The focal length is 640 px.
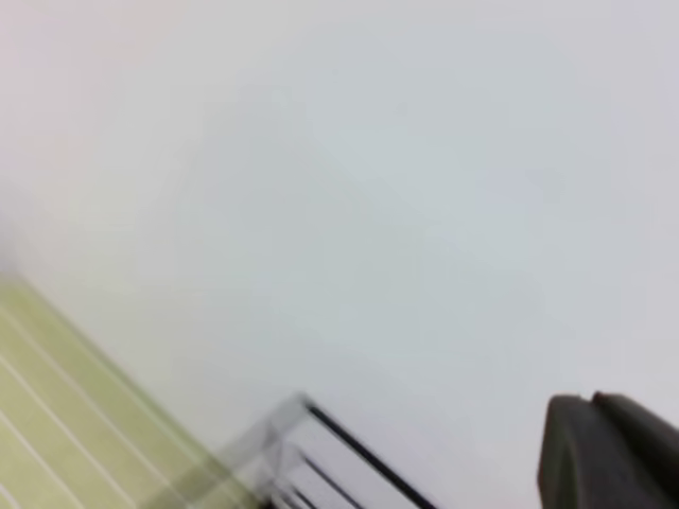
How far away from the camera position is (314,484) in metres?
0.597

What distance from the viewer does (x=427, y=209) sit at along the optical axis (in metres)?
0.425

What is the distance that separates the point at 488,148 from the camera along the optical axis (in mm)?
386

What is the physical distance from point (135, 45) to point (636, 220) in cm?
40.8

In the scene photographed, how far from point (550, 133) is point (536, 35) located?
52mm

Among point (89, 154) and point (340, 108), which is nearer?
point (340, 108)

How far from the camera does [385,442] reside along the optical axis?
0.523 metres

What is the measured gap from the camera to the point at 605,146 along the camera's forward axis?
34.7 centimetres

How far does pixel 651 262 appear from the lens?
35.4 centimetres

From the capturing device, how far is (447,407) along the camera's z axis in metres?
0.473

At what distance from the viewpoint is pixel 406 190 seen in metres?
0.430

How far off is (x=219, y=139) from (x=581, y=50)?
0.285 metres

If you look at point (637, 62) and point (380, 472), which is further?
point (380, 472)

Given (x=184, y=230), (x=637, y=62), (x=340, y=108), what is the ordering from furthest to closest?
(x=184, y=230), (x=340, y=108), (x=637, y=62)

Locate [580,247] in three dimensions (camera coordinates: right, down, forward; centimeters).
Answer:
(14.6, -1.5, 37.4)

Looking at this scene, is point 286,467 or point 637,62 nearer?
point 637,62

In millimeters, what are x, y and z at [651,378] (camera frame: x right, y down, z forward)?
(187, 60, 375)

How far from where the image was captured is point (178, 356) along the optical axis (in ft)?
2.154

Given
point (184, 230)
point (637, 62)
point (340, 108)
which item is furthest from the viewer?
point (184, 230)

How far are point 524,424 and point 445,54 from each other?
0.247 meters

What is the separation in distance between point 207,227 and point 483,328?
0.259m

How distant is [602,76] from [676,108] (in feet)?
0.130

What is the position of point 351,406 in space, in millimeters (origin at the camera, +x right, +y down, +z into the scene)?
(20, 110, 533)
